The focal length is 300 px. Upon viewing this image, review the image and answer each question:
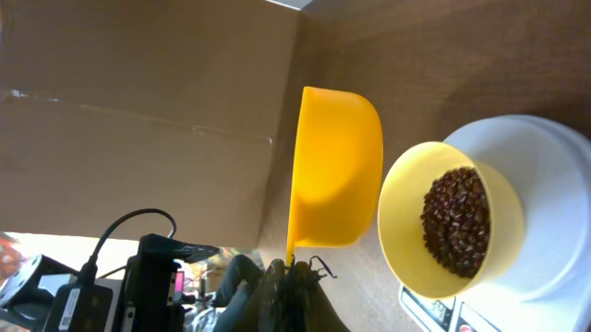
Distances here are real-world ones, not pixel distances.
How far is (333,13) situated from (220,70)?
385 millimetres

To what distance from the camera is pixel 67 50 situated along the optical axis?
2.548ft

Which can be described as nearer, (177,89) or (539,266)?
(539,266)

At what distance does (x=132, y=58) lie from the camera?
0.82 meters

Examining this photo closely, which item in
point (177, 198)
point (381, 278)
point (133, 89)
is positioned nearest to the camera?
point (381, 278)

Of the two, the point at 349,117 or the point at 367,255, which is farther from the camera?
the point at 367,255

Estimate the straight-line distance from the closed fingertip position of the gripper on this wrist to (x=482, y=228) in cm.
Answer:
19.0

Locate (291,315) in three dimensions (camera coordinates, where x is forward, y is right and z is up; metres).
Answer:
(0.067, 0.000, -0.034)

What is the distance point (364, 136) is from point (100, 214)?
40.43 inches

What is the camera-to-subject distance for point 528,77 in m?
0.25

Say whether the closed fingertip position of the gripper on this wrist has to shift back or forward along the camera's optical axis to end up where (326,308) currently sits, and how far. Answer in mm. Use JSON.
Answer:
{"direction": "back", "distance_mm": 31}

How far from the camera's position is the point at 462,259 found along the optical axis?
23.9cm

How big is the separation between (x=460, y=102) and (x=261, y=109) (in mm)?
707

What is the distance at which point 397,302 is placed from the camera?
14.40 inches

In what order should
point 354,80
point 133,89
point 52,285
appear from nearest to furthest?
point 52,285
point 354,80
point 133,89

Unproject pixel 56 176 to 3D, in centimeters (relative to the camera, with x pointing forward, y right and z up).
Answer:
(84.9, -67.6, -3.1)

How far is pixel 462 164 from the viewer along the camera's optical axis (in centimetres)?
24.9

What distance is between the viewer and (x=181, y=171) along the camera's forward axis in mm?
942

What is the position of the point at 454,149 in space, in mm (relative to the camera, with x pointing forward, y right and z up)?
(215, 117, 11)

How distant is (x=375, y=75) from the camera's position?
475mm

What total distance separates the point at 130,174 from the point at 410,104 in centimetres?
83.0

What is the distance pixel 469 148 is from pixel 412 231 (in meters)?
0.09

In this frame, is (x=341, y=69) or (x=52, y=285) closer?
(x=52, y=285)

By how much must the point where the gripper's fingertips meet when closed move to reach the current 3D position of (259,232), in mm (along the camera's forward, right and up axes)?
(936, -113, -196)

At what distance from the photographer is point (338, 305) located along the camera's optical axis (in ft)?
1.63

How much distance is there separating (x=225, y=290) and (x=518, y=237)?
1742mm

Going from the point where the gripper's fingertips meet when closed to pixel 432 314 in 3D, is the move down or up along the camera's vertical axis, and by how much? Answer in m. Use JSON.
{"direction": "down", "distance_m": 0.112}
